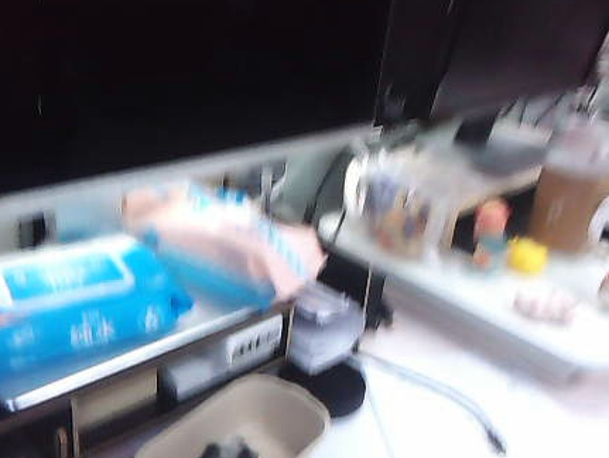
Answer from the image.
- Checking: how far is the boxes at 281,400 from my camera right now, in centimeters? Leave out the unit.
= 65.1
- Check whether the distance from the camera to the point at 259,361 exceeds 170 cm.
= No
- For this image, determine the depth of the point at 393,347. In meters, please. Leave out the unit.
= 0.814
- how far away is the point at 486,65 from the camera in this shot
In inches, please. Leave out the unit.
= 40.3
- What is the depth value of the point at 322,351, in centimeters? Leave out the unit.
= 69.8
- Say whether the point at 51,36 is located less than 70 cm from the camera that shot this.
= Yes
